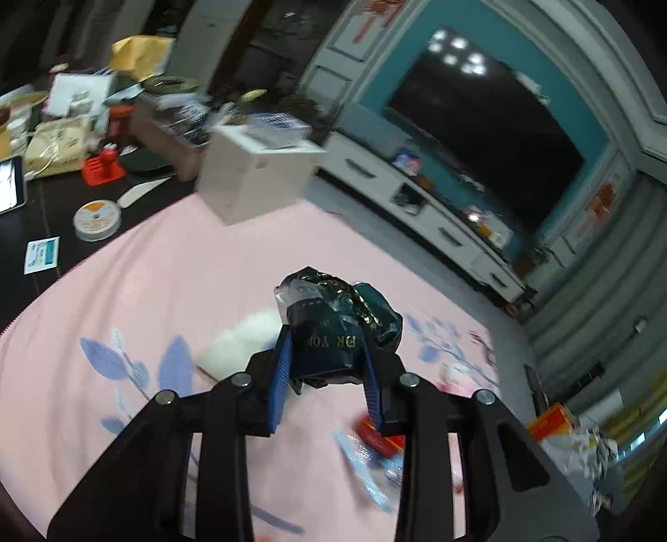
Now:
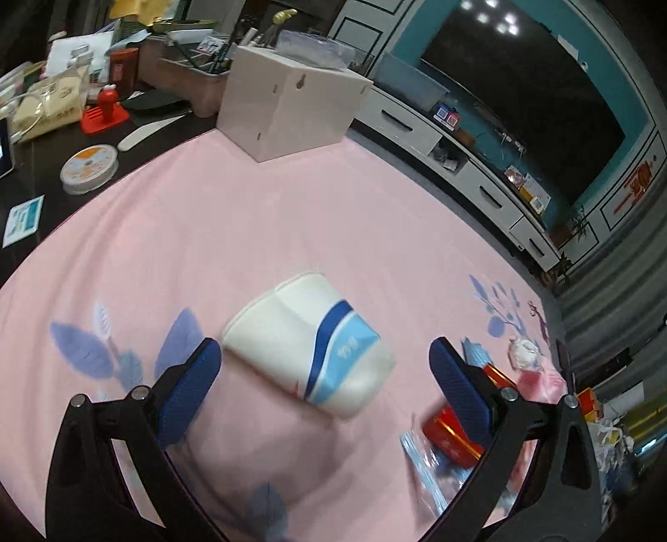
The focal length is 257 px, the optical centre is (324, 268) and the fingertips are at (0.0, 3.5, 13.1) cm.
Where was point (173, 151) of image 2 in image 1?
[162, 212]
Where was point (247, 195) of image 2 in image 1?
[220, 254]
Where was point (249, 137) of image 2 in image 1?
[221, 204]
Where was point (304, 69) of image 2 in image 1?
[264, 153]
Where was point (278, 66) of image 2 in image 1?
[243, 151]
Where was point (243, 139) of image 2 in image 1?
[217, 204]
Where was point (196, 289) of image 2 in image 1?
[183, 322]
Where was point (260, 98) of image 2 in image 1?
[229, 174]
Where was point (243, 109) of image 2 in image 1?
[216, 181]
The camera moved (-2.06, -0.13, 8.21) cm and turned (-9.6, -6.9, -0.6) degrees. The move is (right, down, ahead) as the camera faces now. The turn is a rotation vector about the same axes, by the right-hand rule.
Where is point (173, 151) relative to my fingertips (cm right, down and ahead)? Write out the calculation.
Match in image 1: (162, 212)
Lens distortion: significant, but it mostly cancels in the depth
Corrected for the turn = (162, 212) rotated by (9.6, 6.9, 0.6) degrees = (196, 169)
Shift in x = 196 - 173 = 23 px
Pixels from centre = 196 - 324 = -128 px
Depth = (focal length × move right - pixels from centre × move ahead) / shift = (257 × (-2.06) - (-128) × 8.21) / 23 = (-529.42 - (-1050.88)) / 23 = 521.46 / 23 = 22.7 cm
Right of the camera ≈ -16.8 cm
Down from the camera ≈ -13.0 cm
Offset = (right, down, depth) - fingertips = (-16.8, -13.0, 22.7) - (0.0, 3.5, 13.1) = (-16.8, -16.5, 9.6) cm
Would closing now pinch that exact spot? no
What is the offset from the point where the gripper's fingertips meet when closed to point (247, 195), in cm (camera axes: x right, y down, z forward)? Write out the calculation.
Match in image 1: (220, 254)
Lens distortion: too large to triangulate
Estimated depth ≈ 23.3 cm
Right of the camera ≈ -7.4 cm
Down from the camera ≈ -7.0 cm
Offset = (right, down, depth) - fingertips = (-7.4, -7.0, 23.3) - (0.0, 3.5, 13.1) = (-7.4, -10.5, 10.2) cm
Would closing now pinch that exact spot? no
